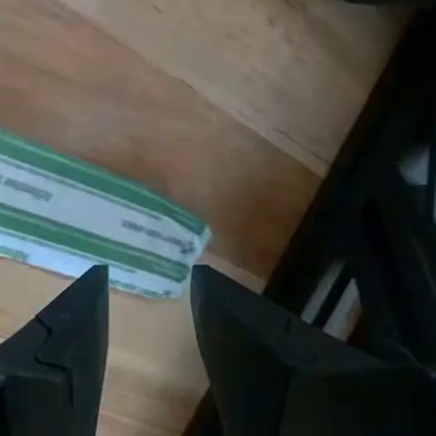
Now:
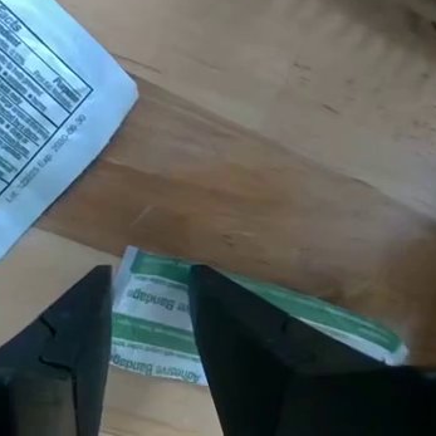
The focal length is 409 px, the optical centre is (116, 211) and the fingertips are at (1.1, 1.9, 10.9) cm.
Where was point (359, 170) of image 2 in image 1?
[184, 71]
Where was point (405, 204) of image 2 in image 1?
[224, 110]
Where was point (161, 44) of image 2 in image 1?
out of view
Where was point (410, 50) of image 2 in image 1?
out of view
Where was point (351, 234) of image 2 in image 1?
[178, 132]
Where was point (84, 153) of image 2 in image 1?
out of view
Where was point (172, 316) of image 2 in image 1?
[0, 191]
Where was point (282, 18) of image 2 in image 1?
out of view
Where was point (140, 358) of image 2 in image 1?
out of view
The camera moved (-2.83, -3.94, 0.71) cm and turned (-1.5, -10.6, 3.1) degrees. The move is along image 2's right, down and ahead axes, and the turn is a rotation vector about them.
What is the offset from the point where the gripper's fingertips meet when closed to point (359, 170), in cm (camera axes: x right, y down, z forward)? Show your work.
In image 1: (184, 71)
Lens distortion: small
Without the rotation = (184, 71) rotated by (1.5, 10.6, -3.1) degrees = (258, 46)
Parallax in y = 46 - 170 = -124 px
Pixels from centre = 46 - 211 = -165 px
Depth = (focal length · move down - pixels from centre · move ahead) / parallax = (409 · (-3.94) - (-165) · 0.71) / (-124) = (-1611.46 - (-117.15)) / (-124) = -1494.31 / (-124) = 12.1 cm
Right of the camera = (x - centre x) · depth / focal length = (359 - 116) · 12.1 / 409 = 7.2 cm
Down from the camera = (y - centre y) · depth / focal length = (170 - 211) · 12.1 / 409 = -1.2 cm
From the fingertips = (right, down, depth) - fingertips = (7.2, -1.2, 12.1) - (1.1, 1.9, 10.9) = (6.1, -3.1, 1.2) cm
Between the fingers? no
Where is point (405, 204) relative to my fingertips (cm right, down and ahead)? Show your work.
In image 1: (224, 110)
Lens distortion: small
Without the rotation = (224, 110) rotated by (1.5, 10.6, -3.1) degrees = (305, 83)
Parallax in y = 83 - 204 = -121 px
Pixels from centre = 83 - 211 = -128 px
Depth = (focal length · move down - pixels from centre · move ahead) / parallax = (409 · (-3.94) - (-128) · 0.71) / (-121) = (-1611.46 - (-90.88)) / (-121) = -1520.58 / (-121) = 12.6 cm
Right of the camera = (x - centre x) · depth / focal length = (405 - 116) · 12.6 / 409 = 8.9 cm
Down from the camera = (y - centre y) · depth / focal length = (204 - 211) · 12.6 / 409 = -0.2 cm
From the fingertips = (right, down, depth) - fingertips = (8.9, -0.2, 12.6) - (1.1, 1.9, 10.9) = (7.8, -2.1, 1.7) cm
Between the fingers? no
